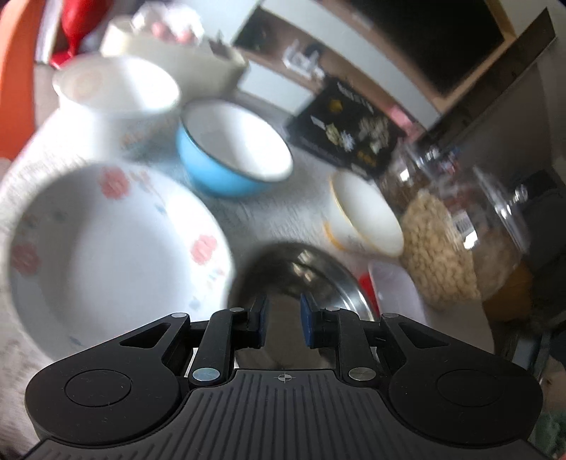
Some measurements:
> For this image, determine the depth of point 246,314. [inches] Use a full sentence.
The z-distance from the camera to point 246,314 is 4.1in.
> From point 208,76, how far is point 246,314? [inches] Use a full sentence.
distance from point 208,76 to point 246,314 is roughly 14.5in
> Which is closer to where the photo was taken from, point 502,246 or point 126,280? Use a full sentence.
From the camera's viewpoint, the closer of point 502,246 and point 126,280 is point 126,280.
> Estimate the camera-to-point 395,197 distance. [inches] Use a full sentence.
In camera coordinates, point 395,197 has a depth of 23.0in.
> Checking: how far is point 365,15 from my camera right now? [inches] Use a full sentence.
Point 365,15 has a depth from the camera of 49.8in.
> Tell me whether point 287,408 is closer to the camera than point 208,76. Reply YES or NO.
YES
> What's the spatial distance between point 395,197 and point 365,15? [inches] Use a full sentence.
Between point 395,197 and point 365,15, the distance is 61.6in.
